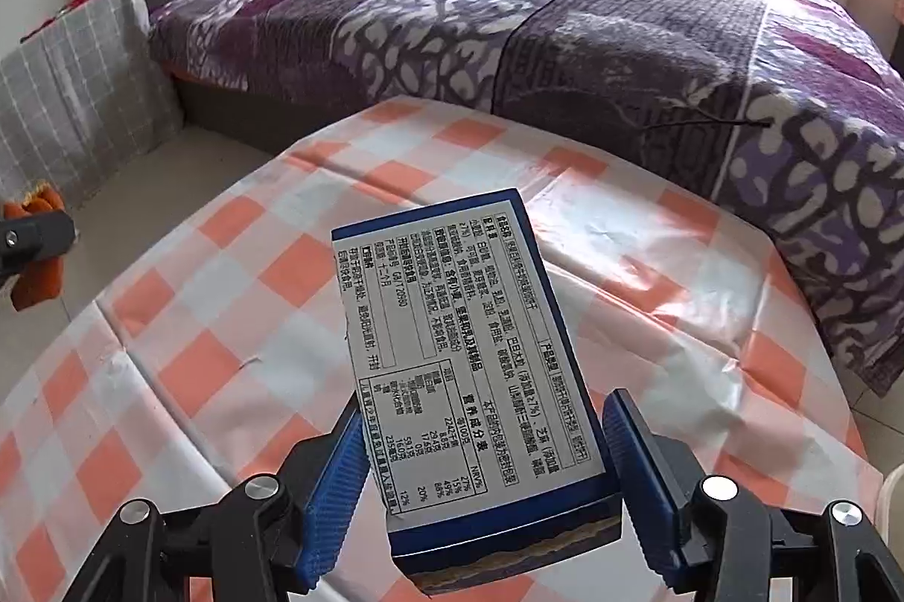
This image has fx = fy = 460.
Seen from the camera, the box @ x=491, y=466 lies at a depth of 9.4 centimetres.
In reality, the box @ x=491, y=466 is 5.1 centimetres wide.
